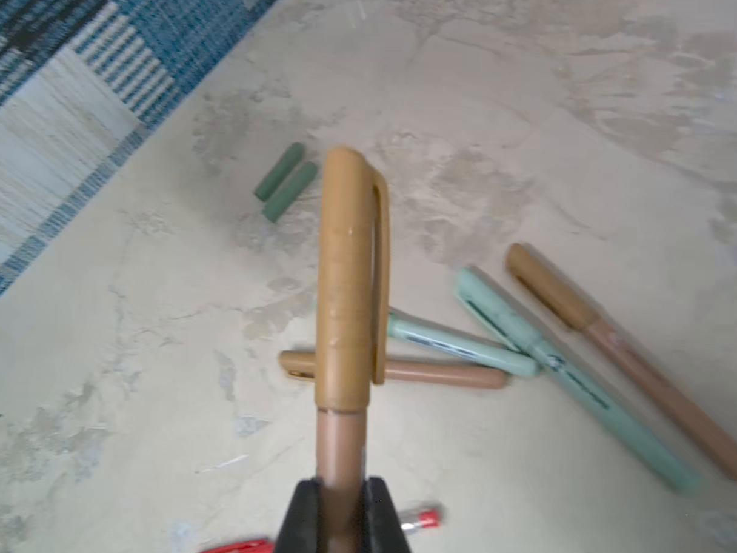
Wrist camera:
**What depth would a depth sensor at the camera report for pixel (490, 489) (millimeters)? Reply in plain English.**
From the viewpoint of this photo, pixel (490, 489) is 208 mm away.

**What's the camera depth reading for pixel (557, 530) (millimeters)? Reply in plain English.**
Pixel (557, 530) appears at a camera distance of 193 mm.

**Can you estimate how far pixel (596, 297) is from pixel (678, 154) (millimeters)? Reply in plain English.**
The segment joining pixel (678, 154) and pixel (596, 297) has a length of 99 mm.

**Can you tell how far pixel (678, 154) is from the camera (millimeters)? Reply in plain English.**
Measured from the camera, pixel (678, 154) is 254 mm away.

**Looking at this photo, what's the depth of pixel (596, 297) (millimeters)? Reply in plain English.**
The distance from the camera to pixel (596, 297) is 233 mm.

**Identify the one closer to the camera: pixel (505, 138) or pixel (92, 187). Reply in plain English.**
In the depth comparison of pixel (505, 138) and pixel (92, 187), the closer one is pixel (505, 138).

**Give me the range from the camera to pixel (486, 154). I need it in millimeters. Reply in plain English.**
Pixel (486, 154) is at a depth of 299 mm.

